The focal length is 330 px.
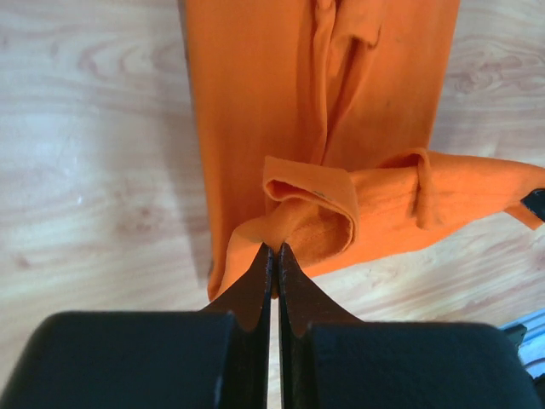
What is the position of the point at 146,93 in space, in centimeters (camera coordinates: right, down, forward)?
(-7.7, -6.7, 19.4)

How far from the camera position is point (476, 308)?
18.20 inches

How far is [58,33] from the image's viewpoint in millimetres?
167

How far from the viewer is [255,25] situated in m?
0.197

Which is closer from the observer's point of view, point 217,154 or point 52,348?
point 52,348

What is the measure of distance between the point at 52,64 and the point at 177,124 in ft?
0.229

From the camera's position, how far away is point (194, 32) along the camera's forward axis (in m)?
0.186

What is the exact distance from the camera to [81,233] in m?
0.211

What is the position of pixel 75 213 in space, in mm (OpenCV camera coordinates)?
(-126, 4, 205)

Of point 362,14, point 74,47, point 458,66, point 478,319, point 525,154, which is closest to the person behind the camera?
point 74,47

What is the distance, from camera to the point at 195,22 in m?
0.183

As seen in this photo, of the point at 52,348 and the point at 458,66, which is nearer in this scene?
the point at 52,348

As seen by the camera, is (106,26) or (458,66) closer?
(106,26)

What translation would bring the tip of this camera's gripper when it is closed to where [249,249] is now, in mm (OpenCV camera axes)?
(-12, -1, 7)

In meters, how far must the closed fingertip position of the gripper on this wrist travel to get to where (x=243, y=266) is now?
0.028

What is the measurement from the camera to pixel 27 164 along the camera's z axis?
0.604 feet

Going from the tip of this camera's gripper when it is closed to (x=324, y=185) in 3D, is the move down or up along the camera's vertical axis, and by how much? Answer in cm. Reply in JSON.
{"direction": "up", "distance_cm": 3.0}

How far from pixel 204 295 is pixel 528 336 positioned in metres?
0.600

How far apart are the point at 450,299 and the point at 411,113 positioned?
271 mm

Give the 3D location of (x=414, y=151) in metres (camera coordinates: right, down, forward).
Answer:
(0.075, -0.031, 0.182)

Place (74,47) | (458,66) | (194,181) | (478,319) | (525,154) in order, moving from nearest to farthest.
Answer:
(74,47)
(194,181)
(458,66)
(525,154)
(478,319)

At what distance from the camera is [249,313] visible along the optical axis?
7.5cm

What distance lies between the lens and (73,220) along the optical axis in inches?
8.10

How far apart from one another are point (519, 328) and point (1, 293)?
66.6 cm

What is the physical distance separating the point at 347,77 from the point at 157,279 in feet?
0.654

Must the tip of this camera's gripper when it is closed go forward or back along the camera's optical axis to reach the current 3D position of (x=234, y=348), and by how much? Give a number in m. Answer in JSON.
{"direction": "back", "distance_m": 0.111}

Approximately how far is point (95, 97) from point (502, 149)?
0.375 m
